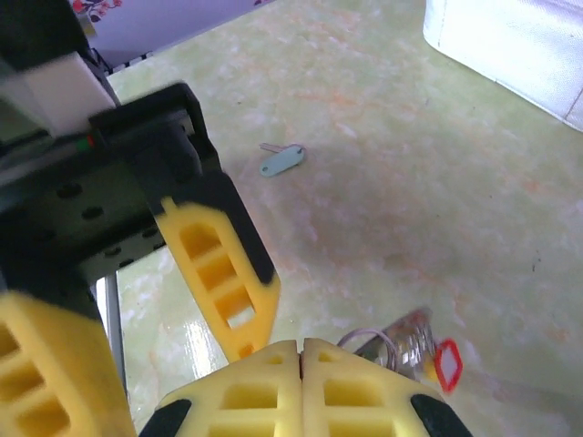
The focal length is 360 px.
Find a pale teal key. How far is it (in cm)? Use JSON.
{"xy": [288, 157], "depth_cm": 36.7}
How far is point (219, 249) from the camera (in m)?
0.107
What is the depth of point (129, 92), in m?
0.497
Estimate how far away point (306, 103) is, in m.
0.406
